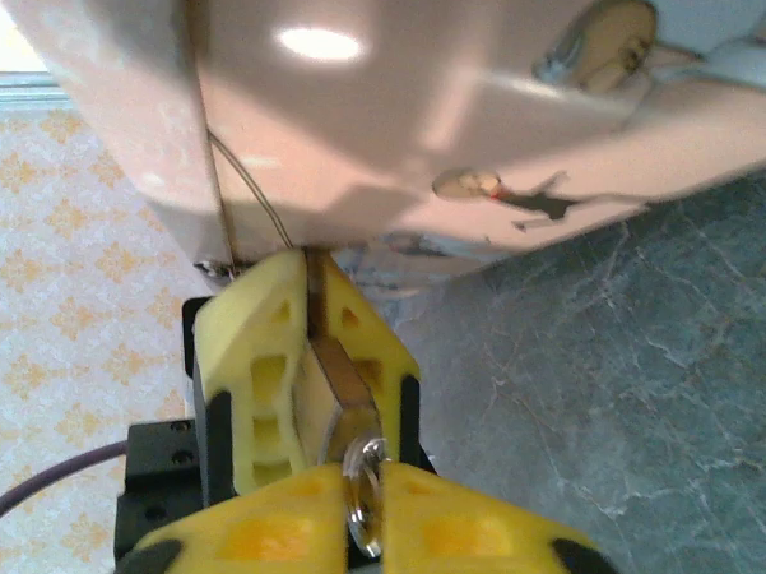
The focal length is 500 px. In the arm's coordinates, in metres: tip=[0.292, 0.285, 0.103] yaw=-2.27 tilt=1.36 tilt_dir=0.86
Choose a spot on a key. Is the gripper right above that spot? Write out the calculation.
Key: pixel (361, 478)
Where the gripper would land: (742, 422)
Offset right in the picture ≈ 0.000 m
Offset up in the picture ≈ 0.001 m
Picture right, in the arm's axes = (cos(yaw), sin(yaw)) = (cos(-2.27), sin(-2.27)) = (-0.644, -0.765)
Picture up, in the arm's axes = (-sin(yaw), cos(yaw)) = (0.765, -0.644)
Move = offset right × picture right + offset up × picture up = 0.000 × (-0.644, -0.765) + 0.001 × (0.765, -0.644) = (0.001, -0.001) m
New position = tip + move = (0.292, 0.285) + (0.001, -0.001) = (0.293, 0.284) m
Length of the move = √(0.001² + (-0.001)²) = 0.001 m
Lined up (within 0.02 m)? 0.001 < 0.02, so yes
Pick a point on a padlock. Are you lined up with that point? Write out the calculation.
Padlock: pixel (330, 385)
Where the gripper would land: (742, 422)
Offset right in the picture ≈ -0.013 m
Offset up in the picture ≈ 0.014 m
Picture right, in the arm's axes = (cos(yaw), sin(yaw)) = (cos(-2.27), sin(-2.27)) = (-0.644, -0.765)
Picture up, in the arm's axes = (-sin(yaw), cos(yaw)) = (0.765, -0.644)
Move = offset right × picture right + offset up × picture up = -0.013 × (-0.644, -0.765) + 0.014 × (0.765, -0.644) = (0.019, 0.001) m
New position = tip + move = (0.292, 0.285) + (0.019, 0.001) = (0.311, 0.286) m
Length of the move = √(0.019² + 0.001²) = 0.019 m
Lined up (within 0.02 m)? 0.019 < 0.02, so yes
